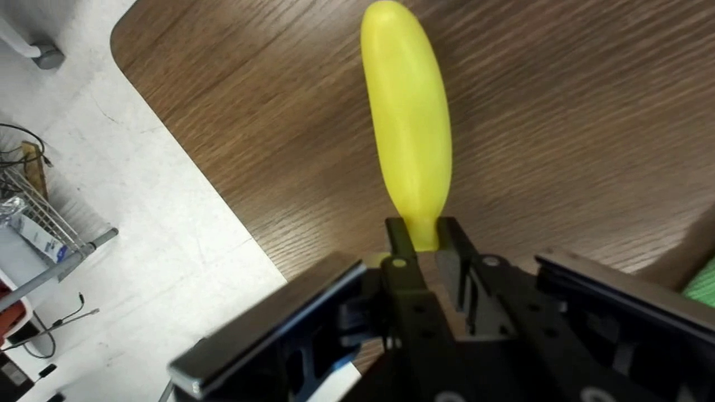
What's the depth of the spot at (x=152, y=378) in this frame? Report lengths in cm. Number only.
172.3
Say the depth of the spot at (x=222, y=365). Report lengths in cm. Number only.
8.5
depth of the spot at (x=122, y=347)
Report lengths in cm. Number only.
167.3
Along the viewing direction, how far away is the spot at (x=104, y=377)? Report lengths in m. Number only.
1.811
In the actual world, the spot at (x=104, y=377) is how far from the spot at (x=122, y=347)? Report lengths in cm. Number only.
28.2
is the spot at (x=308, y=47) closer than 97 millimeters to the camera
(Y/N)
N
